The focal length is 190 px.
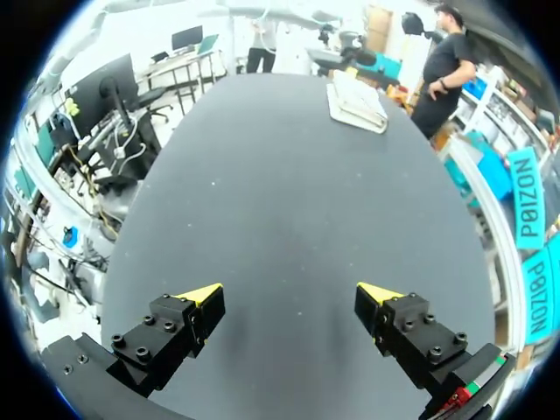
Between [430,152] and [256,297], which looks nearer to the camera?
[256,297]

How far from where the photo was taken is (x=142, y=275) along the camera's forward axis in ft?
0.57

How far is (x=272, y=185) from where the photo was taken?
0.26m

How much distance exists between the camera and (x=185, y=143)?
0.31 meters

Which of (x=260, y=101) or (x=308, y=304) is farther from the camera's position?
(x=260, y=101)

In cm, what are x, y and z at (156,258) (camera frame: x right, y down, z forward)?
(-17.0, 5.2, 18.8)

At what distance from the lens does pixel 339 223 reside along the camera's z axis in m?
0.24

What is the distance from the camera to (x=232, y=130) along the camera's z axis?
332 mm

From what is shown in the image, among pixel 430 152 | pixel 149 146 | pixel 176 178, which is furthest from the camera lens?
pixel 149 146

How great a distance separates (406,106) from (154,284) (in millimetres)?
3782

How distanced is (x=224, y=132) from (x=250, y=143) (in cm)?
7.2

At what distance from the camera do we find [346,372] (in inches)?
5.58

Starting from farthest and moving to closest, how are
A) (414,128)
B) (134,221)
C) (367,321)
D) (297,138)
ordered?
(414,128) > (297,138) > (134,221) > (367,321)

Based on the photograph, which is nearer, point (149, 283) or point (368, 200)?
point (149, 283)

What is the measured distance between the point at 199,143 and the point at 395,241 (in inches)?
14.87

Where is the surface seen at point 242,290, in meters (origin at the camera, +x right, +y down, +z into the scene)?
(-0.050, 0.078, 0.185)

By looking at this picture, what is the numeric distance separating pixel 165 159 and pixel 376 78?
1.47 m

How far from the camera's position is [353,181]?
0.926 feet

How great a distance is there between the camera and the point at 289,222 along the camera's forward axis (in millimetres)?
233

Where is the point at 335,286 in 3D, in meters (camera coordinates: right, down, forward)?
(0.052, 0.078, 0.195)

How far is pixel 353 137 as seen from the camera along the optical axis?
354 millimetres

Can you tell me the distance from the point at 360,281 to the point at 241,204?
181mm

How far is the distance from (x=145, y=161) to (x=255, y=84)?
93.7 centimetres
